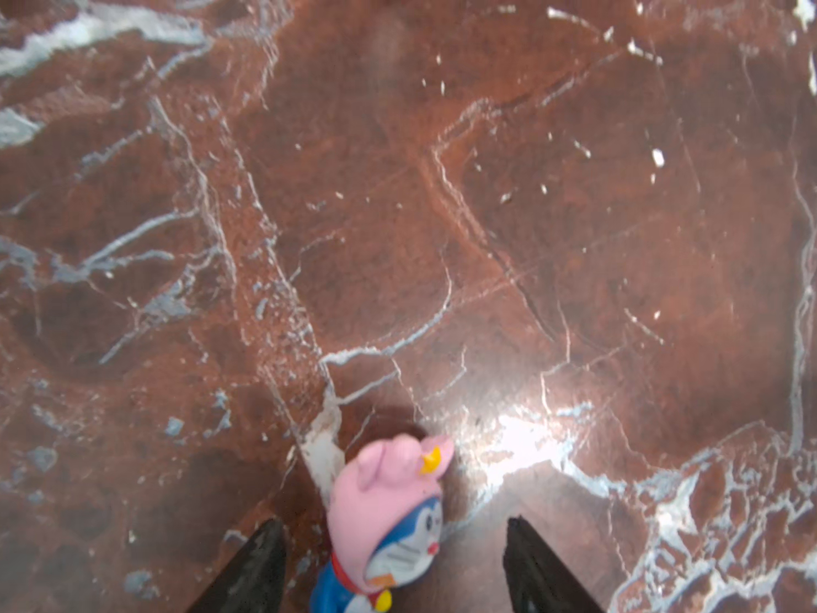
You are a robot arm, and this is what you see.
- How far off are the gripper fingertips from the small pink-hooded blue figurine at (383, 545)? Give it in centimeters. Format: JSON
- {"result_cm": 1.6}
